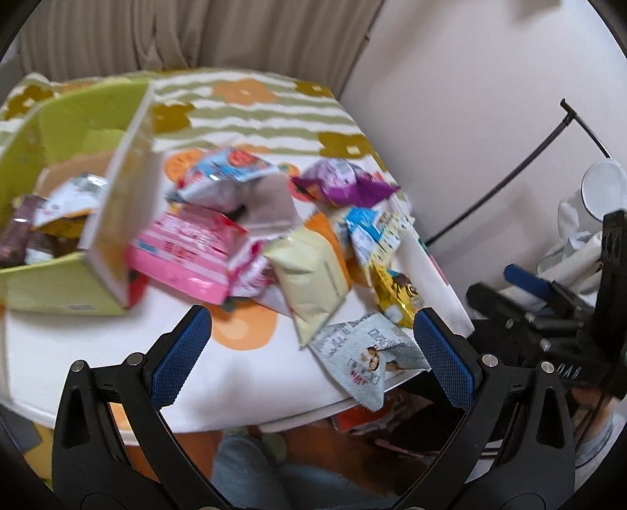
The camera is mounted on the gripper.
If you measured from the camera, would the spot at (219, 187) or the spot at (467, 224) be closer?
A. the spot at (467, 224)
B. the spot at (219, 187)
B
What's the z-distance of the spot at (312, 352) from the camera?
A. 0.240 meters
B. 0.171 meters
C. 0.121 meters
D. 0.086 meters
A
how far away is the spot at (336, 303) from the camera in this shot
A. 0.127 meters
B. 0.237 meters
C. 0.069 meters
B
What's the z-distance of the spot at (458, 121) from the camera?
A. 0.350 meters
B. 0.620 meters
B
